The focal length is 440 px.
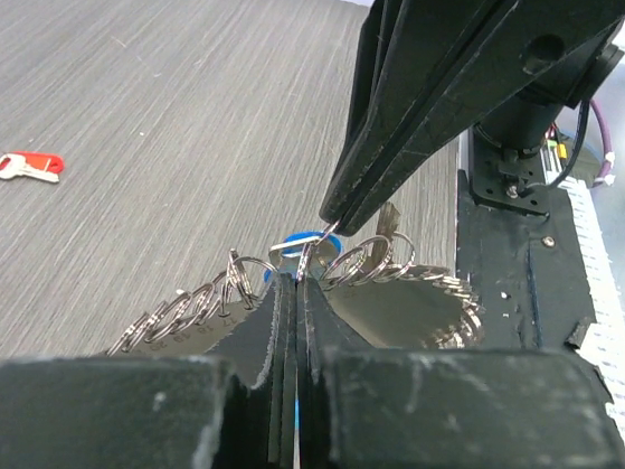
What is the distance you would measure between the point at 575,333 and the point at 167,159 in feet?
1.128

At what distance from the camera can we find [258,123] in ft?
1.383

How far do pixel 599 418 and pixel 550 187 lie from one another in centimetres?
38.4

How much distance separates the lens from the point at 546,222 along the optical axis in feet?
1.257

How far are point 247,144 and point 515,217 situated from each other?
0.807ft

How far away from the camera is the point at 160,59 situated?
0.467 metres

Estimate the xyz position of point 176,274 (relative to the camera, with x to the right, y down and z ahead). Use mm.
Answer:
(-95, 28, 305)

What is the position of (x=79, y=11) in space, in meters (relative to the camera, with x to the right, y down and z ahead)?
(-0.275, -0.263, 0.507)

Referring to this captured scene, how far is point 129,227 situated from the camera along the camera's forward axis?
1.066ft

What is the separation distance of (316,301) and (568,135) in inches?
18.81

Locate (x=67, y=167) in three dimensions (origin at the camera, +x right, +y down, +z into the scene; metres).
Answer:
(-0.201, -0.055, 0.354)

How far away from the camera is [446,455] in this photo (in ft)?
0.098

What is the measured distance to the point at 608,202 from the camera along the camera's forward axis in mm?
415

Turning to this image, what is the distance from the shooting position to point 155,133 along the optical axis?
0.392 m

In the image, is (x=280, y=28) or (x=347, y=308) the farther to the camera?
(x=280, y=28)

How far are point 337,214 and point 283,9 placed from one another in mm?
525

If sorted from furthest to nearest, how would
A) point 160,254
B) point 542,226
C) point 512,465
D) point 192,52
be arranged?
point 192,52 → point 542,226 → point 160,254 → point 512,465

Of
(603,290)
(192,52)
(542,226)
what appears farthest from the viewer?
(192,52)

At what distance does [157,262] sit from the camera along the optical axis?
0.309 metres

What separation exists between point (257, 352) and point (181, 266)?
242mm

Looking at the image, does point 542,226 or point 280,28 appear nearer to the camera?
point 542,226

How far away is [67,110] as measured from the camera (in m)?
0.397
